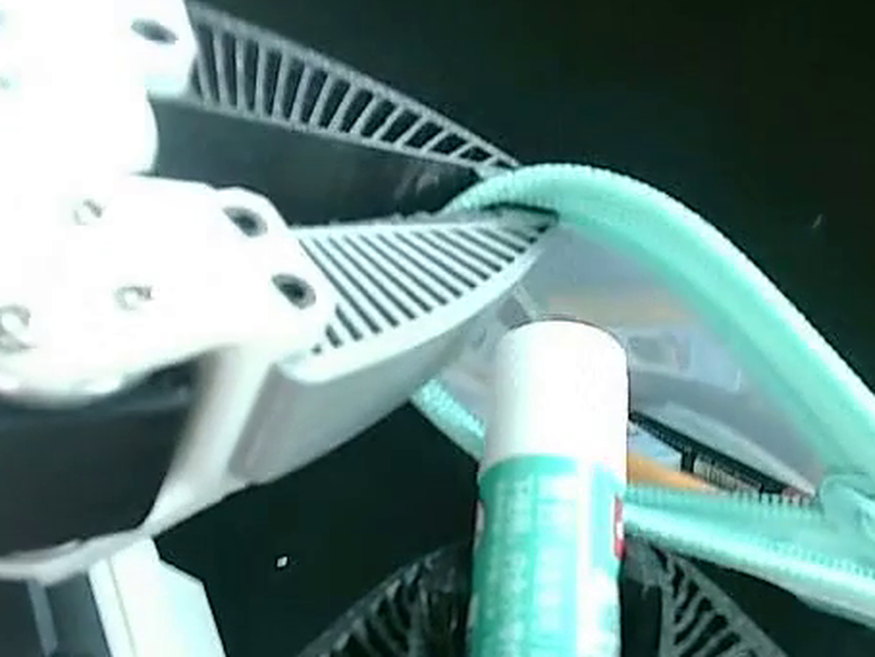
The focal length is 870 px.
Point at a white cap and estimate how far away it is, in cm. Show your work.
Position in the image: (561, 372)
Edges: (491, 391), (628, 401)
Span in the image = sqrt((628 - 491)**2 + (401 - 391)**2) = 137 px
Physical span ~ 2.1 cm
Distance = focal length * physical span / span in the image = 870 * 2.1 / 137 = 13.3 cm
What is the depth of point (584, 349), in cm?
13.5
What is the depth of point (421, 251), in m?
0.15
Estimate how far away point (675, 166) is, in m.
0.43
